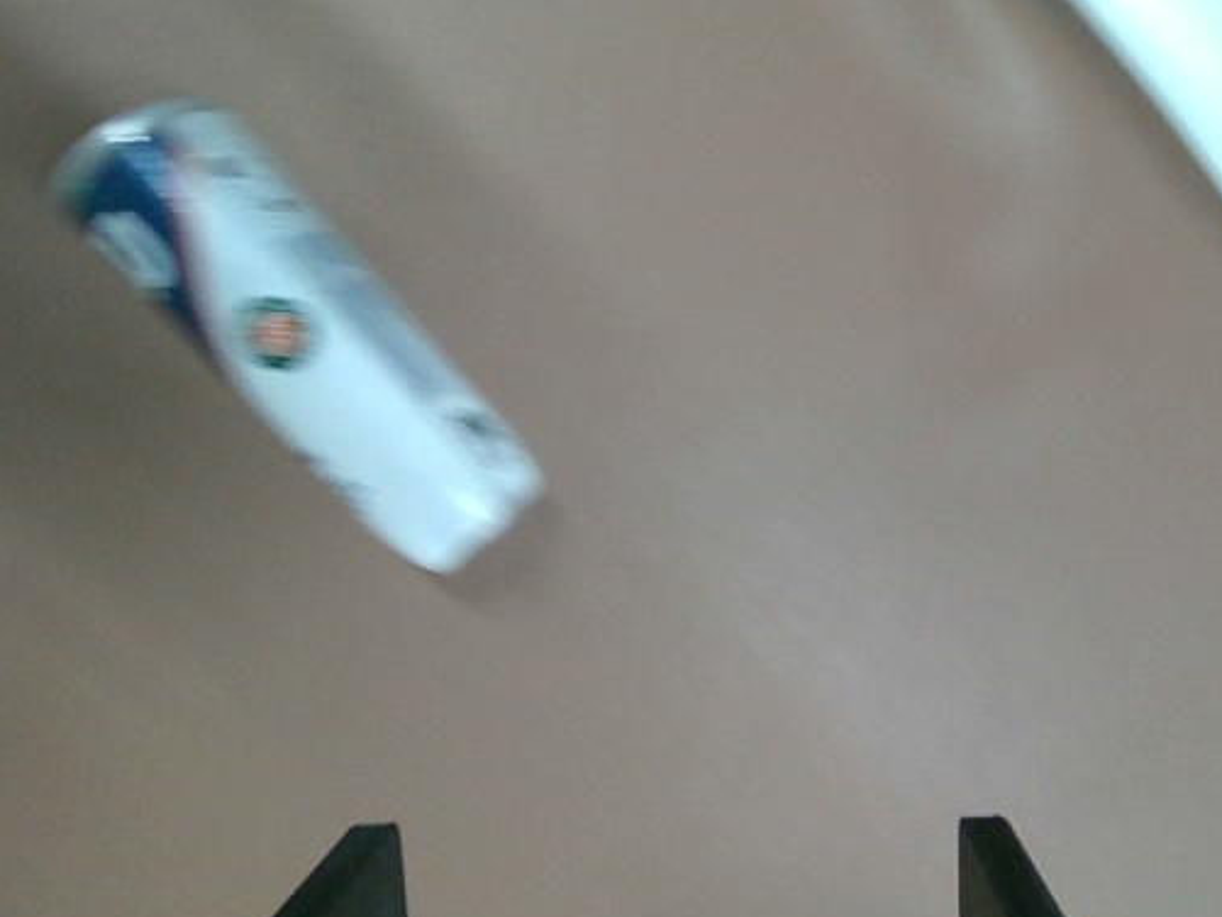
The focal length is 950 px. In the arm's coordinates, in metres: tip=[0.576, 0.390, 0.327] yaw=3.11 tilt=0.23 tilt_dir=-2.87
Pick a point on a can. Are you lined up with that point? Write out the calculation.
Can: at (301, 340)
Going straight down, the gripper lands at: (577, 581)
Offset right in the picture ≈ -0.116 m
Offset up in the picture ≈ 0.114 m
Picture right, in the arm's axes = (cos(yaw), sin(yaw)) = (cos(3.11), sin(3.11)) = (-1.000, 0.032)
Picture up, in the arm's axes = (-sin(yaw), cos(yaw)) = (-0.032, -1.000)
Move = offset right * picture right + offset up * picture up = -0.116 * (-1.000, 0.032) + 0.114 * (-0.032, -1.000) = (0.112, -0.118) m
Goal = tip + move = (0.576, 0.390) + (0.112, -0.118) = (0.688, 0.272) m
Distance to move = sqrt(0.112^2 + (-0.118)^2) = 0.163 m
Lined up (within 0.02 m)? 0.163 >= 0.02, so no
